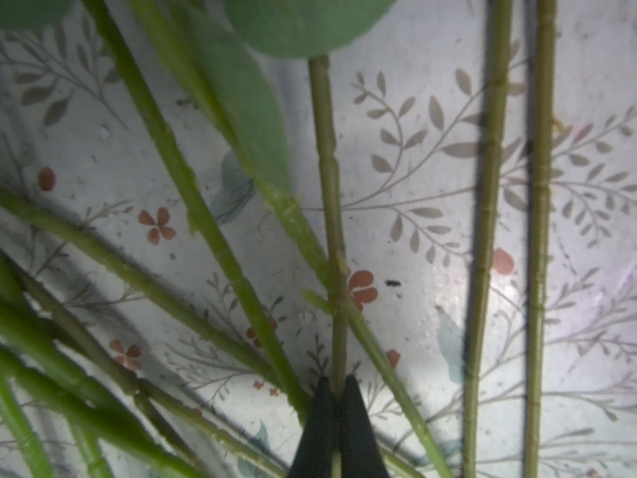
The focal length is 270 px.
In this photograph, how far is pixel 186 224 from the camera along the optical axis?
0.301 ft

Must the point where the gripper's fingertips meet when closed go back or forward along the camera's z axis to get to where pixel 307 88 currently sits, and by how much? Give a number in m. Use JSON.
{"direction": "back", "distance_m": 0.018}

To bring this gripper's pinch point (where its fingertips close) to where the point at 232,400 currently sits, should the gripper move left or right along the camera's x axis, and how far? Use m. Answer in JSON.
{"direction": "left", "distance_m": 0.040}

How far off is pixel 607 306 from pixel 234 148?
12.6 centimetres

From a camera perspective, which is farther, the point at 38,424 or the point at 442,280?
the point at 38,424

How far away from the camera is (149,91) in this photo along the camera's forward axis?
82 mm

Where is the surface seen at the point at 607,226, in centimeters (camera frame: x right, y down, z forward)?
(8.6, -0.3, 7.3)

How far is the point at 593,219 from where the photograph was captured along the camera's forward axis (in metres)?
0.07

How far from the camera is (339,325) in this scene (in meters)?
0.09

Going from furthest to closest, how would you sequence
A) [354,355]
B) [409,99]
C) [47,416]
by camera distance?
[47,416]
[354,355]
[409,99]

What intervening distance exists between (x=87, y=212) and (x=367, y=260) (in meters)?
0.10

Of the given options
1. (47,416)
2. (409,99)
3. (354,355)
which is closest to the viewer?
(409,99)

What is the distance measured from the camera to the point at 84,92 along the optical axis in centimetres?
8.5

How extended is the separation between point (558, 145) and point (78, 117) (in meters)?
0.14

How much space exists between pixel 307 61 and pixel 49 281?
4.60 inches

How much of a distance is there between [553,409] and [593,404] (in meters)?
0.01

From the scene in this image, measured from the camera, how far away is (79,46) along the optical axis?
82mm

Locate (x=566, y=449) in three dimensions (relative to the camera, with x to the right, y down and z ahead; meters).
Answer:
(0.094, 0.075, 0.095)

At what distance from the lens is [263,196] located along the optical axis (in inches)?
3.37

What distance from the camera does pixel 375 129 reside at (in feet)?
0.25

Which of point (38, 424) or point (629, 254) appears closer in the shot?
point (629, 254)

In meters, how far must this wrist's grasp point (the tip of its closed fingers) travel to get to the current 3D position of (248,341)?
0.04

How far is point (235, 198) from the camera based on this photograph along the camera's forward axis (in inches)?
3.43

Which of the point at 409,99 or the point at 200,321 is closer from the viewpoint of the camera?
the point at 409,99

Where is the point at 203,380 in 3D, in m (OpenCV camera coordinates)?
(-0.045, 0.052, 0.109)

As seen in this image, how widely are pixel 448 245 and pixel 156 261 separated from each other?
0.10 metres

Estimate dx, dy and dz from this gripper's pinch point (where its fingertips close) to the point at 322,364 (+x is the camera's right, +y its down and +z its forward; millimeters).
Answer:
(-4, -8, 5)
